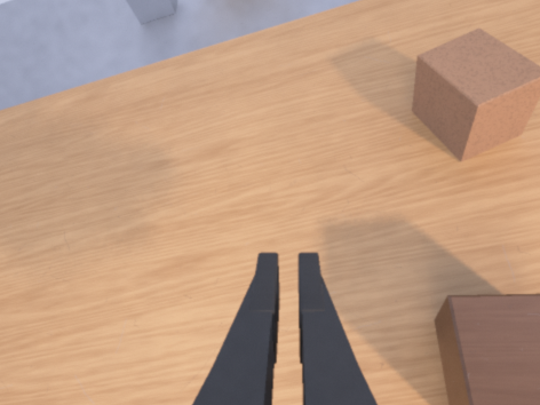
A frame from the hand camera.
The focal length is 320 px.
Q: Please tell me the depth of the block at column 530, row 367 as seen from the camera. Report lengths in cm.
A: 10.7
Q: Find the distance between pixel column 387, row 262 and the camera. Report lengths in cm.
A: 18.8
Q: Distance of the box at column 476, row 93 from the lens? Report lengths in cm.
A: 17.7
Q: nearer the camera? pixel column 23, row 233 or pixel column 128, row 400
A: pixel column 128, row 400
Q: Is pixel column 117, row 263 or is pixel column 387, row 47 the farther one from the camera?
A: pixel column 387, row 47
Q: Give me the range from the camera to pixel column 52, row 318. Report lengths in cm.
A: 23.8
